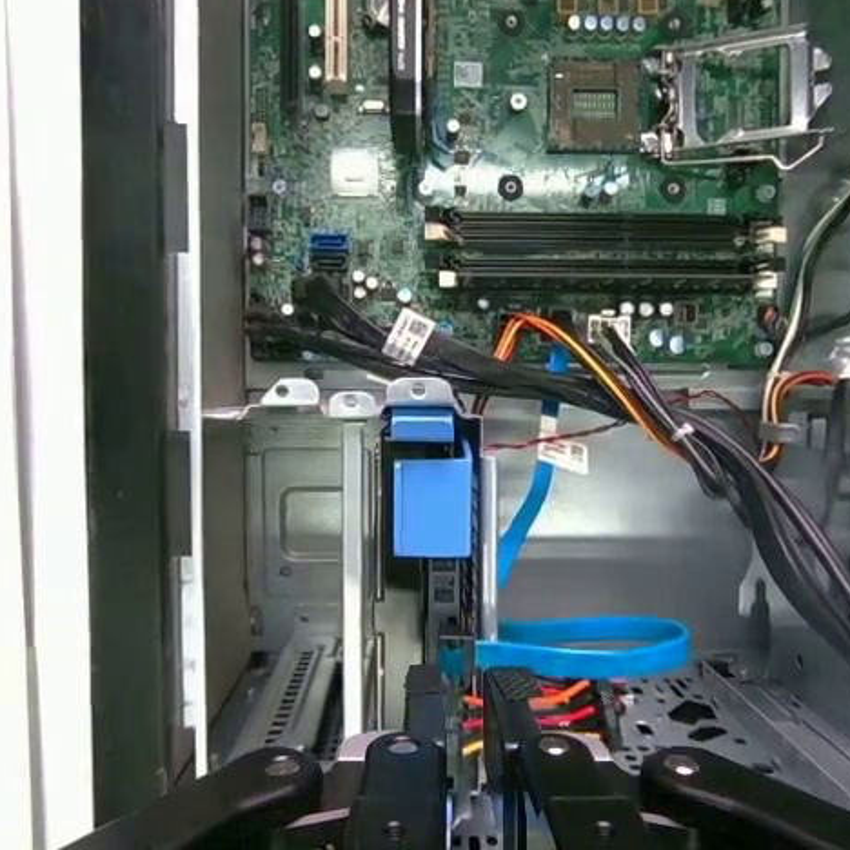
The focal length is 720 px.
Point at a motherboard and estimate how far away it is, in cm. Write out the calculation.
Location: (458, 137)
Edge pixels: (249, 173), (778, 173)
Size in the image = 778 − 249 = 529 px
True size ≈ 24.3 cm
Depth = focal length × true size / size in the image = 720 × 24.3 / 529 = 33.1 cm
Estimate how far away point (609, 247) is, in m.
0.323
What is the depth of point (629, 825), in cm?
8.9
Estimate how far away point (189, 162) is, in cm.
17.8
